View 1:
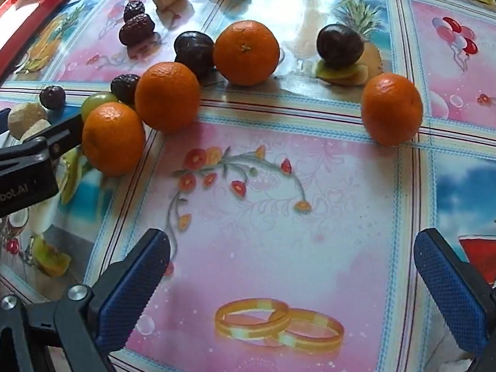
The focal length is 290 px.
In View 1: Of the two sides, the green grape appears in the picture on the left.
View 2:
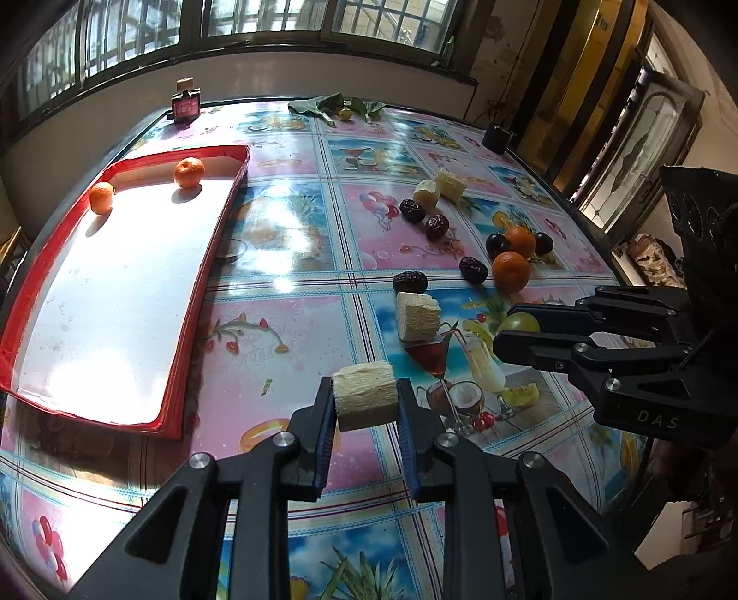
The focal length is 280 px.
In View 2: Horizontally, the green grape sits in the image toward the right.
